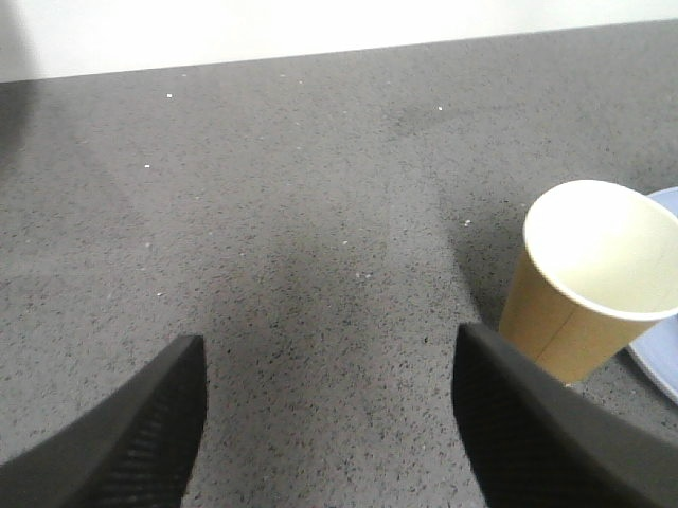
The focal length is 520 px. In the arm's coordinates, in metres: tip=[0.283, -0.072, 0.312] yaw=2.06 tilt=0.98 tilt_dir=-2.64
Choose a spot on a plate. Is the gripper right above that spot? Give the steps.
Plate: pixel (653, 349)
Spot straight below the gripper: (326, 505)
Error right in the image ≈ 0.225 m
Error up in the image ≈ 0.093 m
Image right, in the arm's axes = (cos(yaw), sin(yaw)) = (cos(2.06), sin(2.06)) = (-0.470, 0.883)
Image up, in the arm's axes = (-sin(yaw), cos(yaw)) = (-0.883, -0.470)
Move = error right * image right + error up * image up = 0.225 * (-0.470, 0.883) + 0.093 * (-0.883, -0.470) = (-0.188, 0.155) m
Target = tip + move = (0.283, -0.072) + (-0.188, 0.155) = (0.095, 0.083) m
Distance to move = sqrt((-0.188)^2 + 0.155^2) = 0.244 m
Lined up (within 0.02 m)? 0.244 >= 0.02, so no
